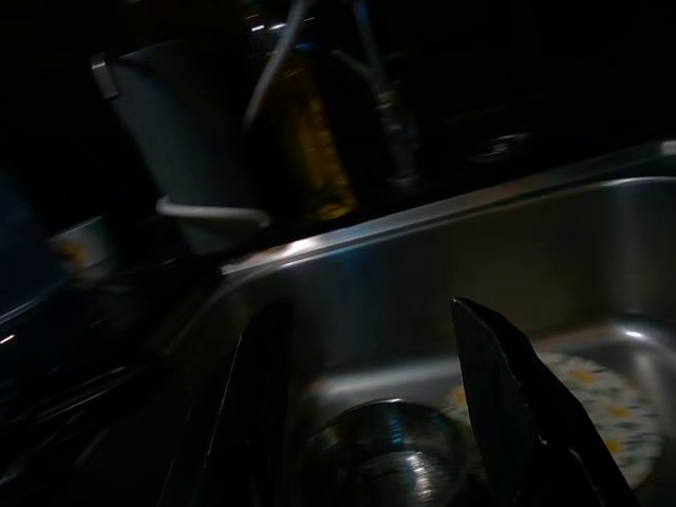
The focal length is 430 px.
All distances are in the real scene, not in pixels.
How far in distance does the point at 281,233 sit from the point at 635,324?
0.40 m

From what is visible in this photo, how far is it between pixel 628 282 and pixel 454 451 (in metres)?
0.24

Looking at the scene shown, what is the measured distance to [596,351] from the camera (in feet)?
1.48

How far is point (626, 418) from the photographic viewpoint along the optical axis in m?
0.38

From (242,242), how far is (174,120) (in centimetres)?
15.7

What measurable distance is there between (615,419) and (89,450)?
43.3 cm

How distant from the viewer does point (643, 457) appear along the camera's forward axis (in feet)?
1.12

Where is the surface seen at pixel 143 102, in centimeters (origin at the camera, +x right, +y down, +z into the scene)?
(-20.9, -15.4, 46.1)

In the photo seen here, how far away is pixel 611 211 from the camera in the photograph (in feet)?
1.33

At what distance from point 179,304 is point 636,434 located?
0.44m

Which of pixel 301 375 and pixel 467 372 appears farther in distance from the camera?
pixel 301 375

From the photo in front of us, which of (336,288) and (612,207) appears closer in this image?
(612,207)

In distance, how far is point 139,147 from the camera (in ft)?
1.63

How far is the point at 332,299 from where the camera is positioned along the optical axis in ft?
1.66

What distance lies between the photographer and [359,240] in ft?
1.58

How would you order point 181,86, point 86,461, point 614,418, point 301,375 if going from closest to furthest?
1. point 86,461
2. point 614,418
3. point 181,86
4. point 301,375

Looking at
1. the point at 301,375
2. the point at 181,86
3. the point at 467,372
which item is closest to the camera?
the point at 467,372

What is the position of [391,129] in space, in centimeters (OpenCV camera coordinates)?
(6.1, -13.1, 48.1)

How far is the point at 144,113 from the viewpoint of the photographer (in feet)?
1.53

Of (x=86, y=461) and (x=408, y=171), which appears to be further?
(x=408, y=171)

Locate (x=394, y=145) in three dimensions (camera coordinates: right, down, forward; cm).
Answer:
(6.6, -11.5, 48.9)

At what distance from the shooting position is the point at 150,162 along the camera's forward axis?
0.50 metres

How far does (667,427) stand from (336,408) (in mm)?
320
